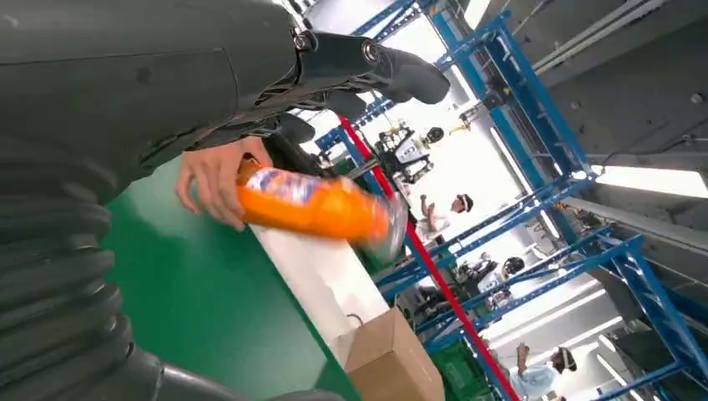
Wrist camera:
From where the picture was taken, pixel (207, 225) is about 0.557 m away.
